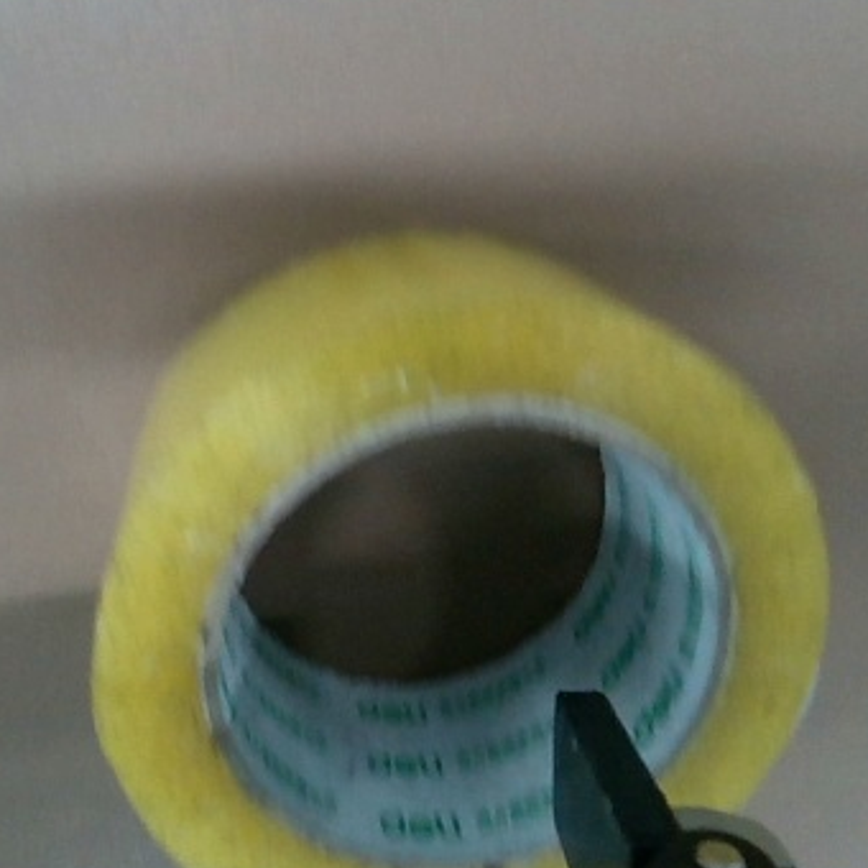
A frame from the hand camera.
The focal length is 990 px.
Taken left-right from the claw, the tape is located 36 mm to the right.
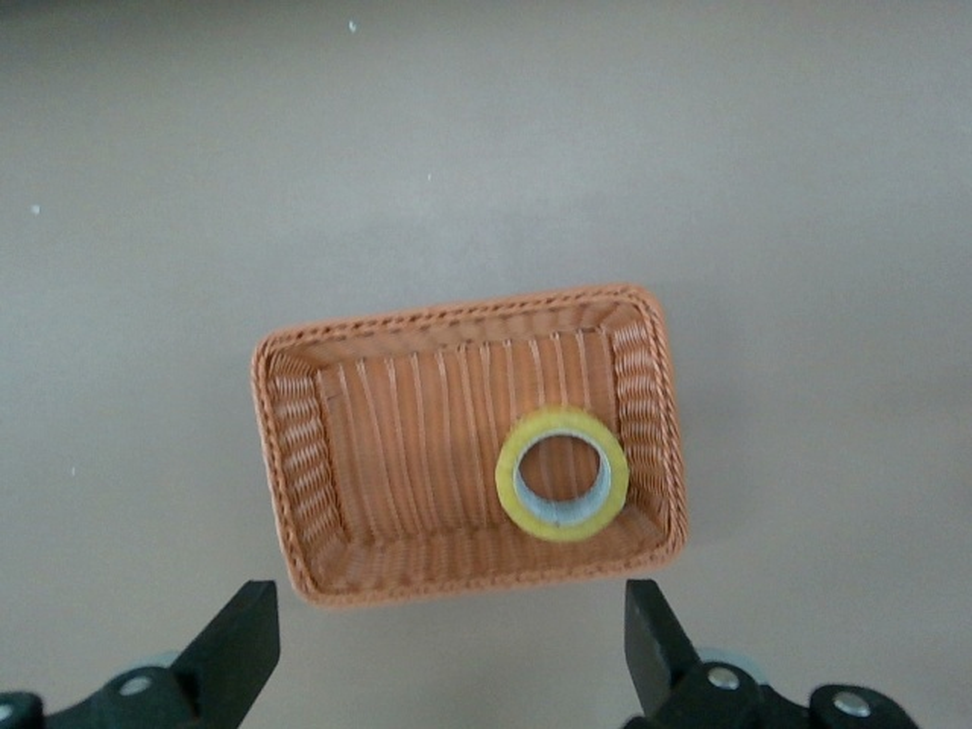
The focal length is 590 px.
Taken left-right from the claw, the tape at 561,474 is located 75 mm to the right.
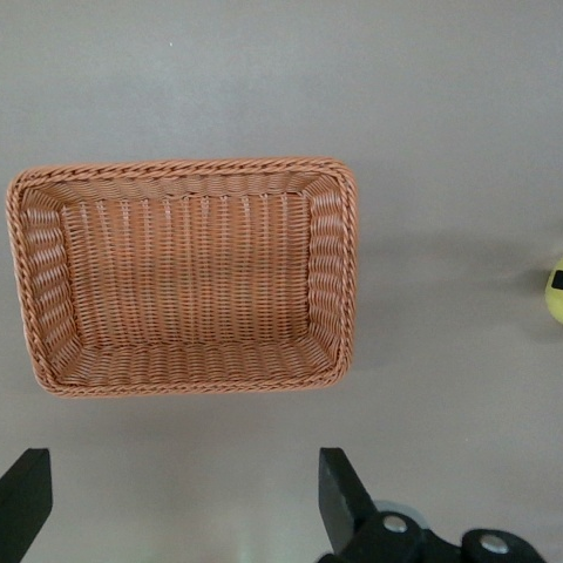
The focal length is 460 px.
Taken left-right from the claw, the brown basket at 22,283 is located 182 mm to the left.
